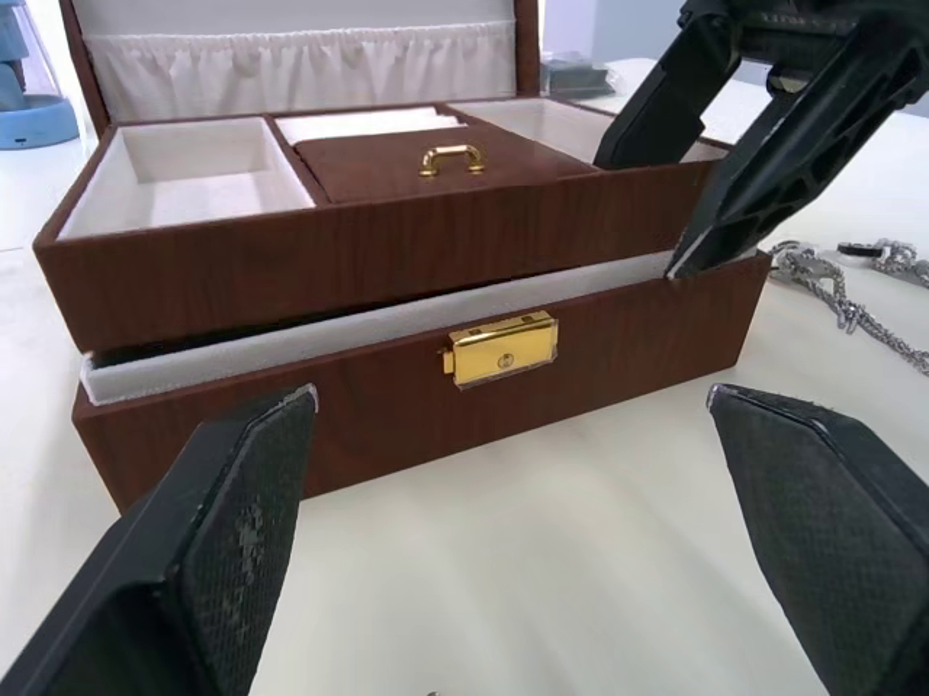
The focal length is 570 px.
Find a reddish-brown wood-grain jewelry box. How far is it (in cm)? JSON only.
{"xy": [250, 242], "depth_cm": 13.3}
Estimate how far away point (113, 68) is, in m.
0.254
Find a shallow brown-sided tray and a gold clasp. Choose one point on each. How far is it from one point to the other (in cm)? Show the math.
Shallow brown-sided tray: pixel (395, 413), depth: about 17.1 cm
Gold clasp: pixel (491, 351), depth: about 16.5 cm
Gap across the image: about 3.4 cm
Depth gap = 17.1 - 16.5 = 0.6 cm
Total distance = sqrt(gap across the image^2 + depth gap^2) = sqrt(3.4^2 + 0.6^2) = 3.5 cm
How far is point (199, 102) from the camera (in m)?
0.271
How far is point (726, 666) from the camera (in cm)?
13.3
